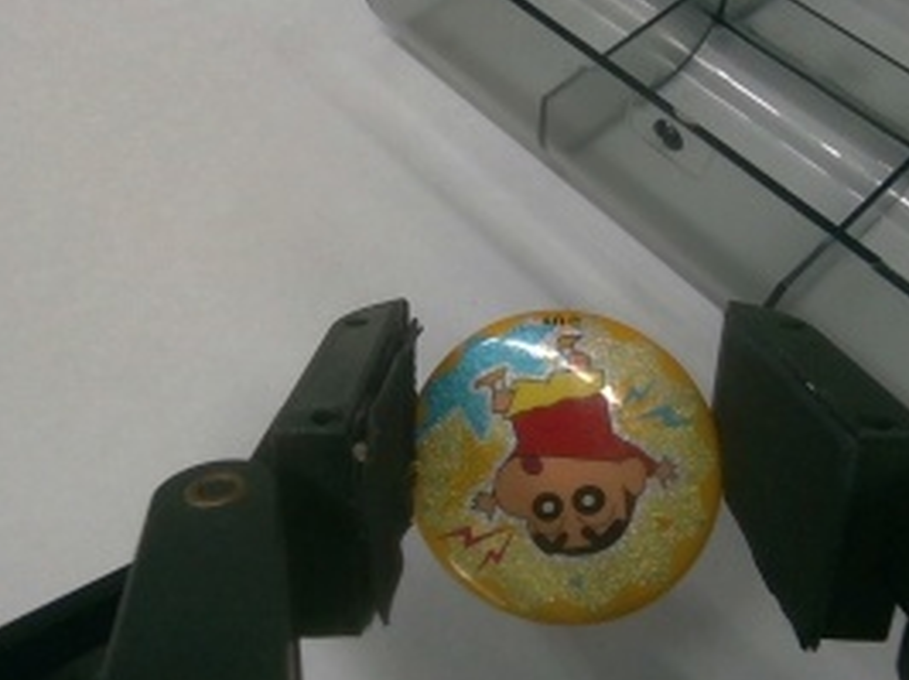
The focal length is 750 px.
Query: Can you estimate how wide the round badge at (568, 490) actually is? Answer in a sentence.
Result: I'd say 35 mm.
Query: What is the depth value of the round badge at (568, 490)? Tell me briefly.
Result: Maybe 84 mm.
